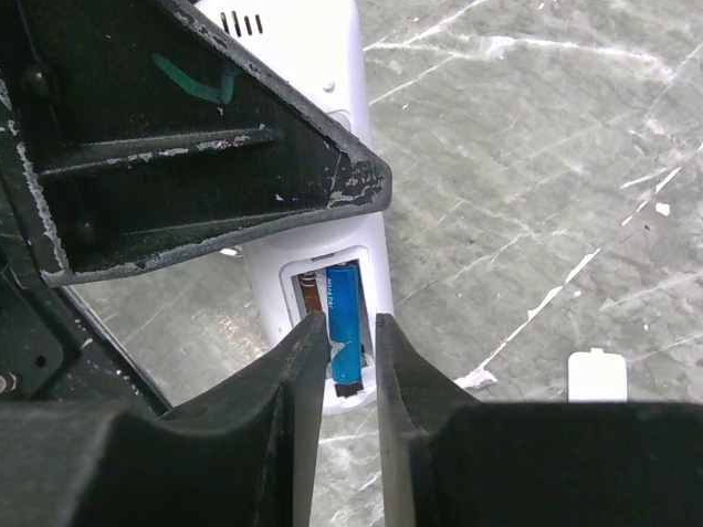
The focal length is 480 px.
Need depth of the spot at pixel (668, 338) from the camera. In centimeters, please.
Approx. 23.0 centimeters.
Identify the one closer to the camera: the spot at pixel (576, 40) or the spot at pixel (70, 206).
The spot at pixel (70, 206).
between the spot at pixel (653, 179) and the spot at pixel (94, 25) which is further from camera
The spot at pixel (653, 179).
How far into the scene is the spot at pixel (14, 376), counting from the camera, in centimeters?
Approx. 26.7 centimeters.
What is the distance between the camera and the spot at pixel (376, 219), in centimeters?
Approx. 14.3 centimeters.
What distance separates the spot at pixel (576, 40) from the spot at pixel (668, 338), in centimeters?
Approx. 16.1 centimeters.
